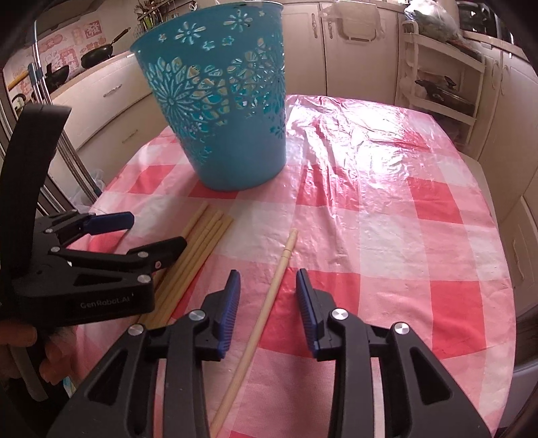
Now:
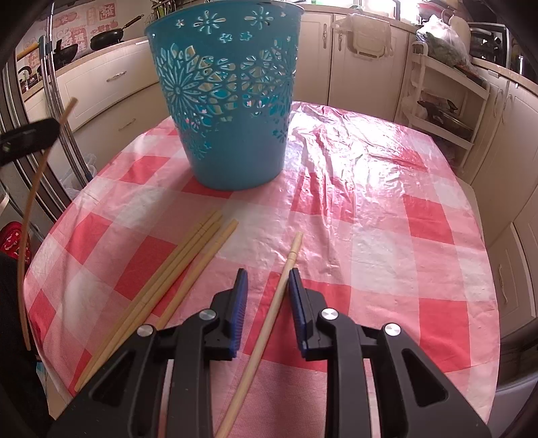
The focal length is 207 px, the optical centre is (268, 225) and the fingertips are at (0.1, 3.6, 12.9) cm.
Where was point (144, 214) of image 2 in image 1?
[155, 222]
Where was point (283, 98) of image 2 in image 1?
[275, 95]
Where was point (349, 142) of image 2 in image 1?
[349, 129]
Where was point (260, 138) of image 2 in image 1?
[258, 137]
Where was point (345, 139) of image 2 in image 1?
[345, 128]
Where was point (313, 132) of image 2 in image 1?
[313, 124]
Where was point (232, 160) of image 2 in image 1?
[233, 161]
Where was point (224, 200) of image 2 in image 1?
[231, 200]
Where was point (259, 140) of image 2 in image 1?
[256, 139]
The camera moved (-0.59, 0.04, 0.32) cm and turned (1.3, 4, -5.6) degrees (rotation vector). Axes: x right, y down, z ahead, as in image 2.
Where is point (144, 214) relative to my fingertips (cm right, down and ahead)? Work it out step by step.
Same point in image 1: (155, 222)
Lens distortion: too large to triangulate
Depth by eye ≈ 17.1 cm
Right of the camera ≈ -11.8 cm
Down from the camera ≈ -1.0 cm
From the fingertips = (right, down, depth) - fingertips = (-11.8, -1.0, 17.1) - (0.1, 3.6, 12.9) = (-11.9, -4.6, 4.2) cm
Would closing now pinch that exact spot? no
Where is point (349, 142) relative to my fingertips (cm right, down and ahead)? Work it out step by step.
Same point in image 1: (349, 129)
Lens distortion: too large to triangulate
Depth by eye ≈ 24.2 cm
Right of the camera ≈ 10.6 cm
Down from the camera ≈ -11.0 cm
From the fingertips = (right, down, depth) - fingertips = (10.6, -11.0, 24.2) - (0.1, 3.6, 12.9) = (10.5, -14.6, 11.3) cm
Would closing now pinch that exact spot? no
